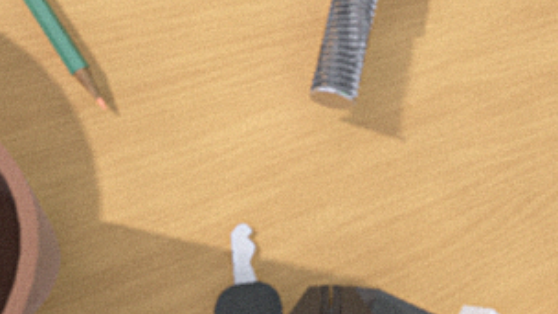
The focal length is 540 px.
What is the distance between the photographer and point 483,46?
261 millimetres

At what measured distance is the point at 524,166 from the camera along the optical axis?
0.252 metres

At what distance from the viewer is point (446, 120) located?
0.248 metres

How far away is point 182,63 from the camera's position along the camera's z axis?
0.743 feet

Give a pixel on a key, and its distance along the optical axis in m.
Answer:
[246,303], 0.211 m

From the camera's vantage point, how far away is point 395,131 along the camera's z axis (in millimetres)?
241

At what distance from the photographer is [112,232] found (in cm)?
20.9

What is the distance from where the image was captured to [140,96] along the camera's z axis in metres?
0.220

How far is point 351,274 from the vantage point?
22.5 cm
